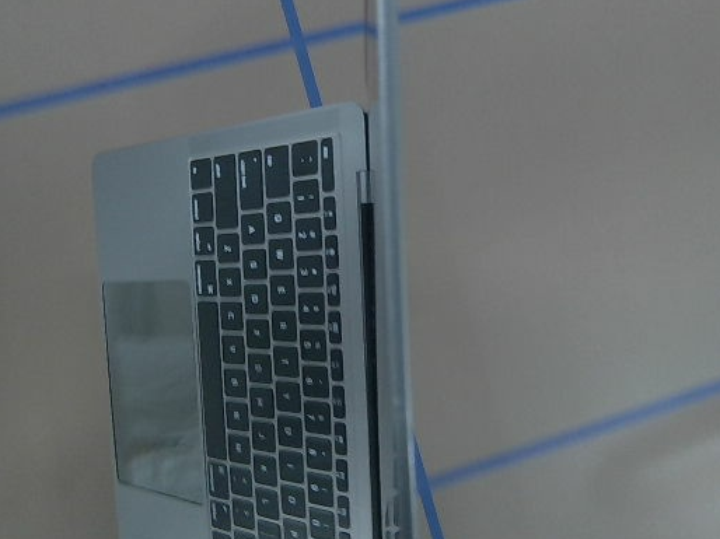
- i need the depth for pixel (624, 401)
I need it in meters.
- 0.546 m
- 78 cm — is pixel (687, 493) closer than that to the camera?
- yes
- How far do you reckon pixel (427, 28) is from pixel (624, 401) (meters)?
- 0.348 m
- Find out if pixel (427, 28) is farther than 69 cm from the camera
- no
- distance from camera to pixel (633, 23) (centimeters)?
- 55.6 cm
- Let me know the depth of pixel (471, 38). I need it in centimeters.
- 53.8 cm
